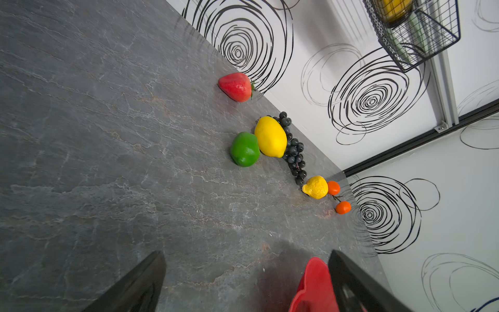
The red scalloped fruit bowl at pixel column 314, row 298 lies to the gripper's right.
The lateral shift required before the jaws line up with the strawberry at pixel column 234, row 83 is 23 millimetres left.
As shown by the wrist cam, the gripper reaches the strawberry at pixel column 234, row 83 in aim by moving up.
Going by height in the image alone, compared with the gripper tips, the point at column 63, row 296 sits lower.
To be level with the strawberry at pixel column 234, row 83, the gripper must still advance 338 millimetres.
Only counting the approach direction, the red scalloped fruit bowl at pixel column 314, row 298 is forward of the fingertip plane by 89 millimetres.
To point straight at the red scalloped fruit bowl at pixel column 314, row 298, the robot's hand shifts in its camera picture down.
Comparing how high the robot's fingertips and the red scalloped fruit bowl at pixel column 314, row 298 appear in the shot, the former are higher.
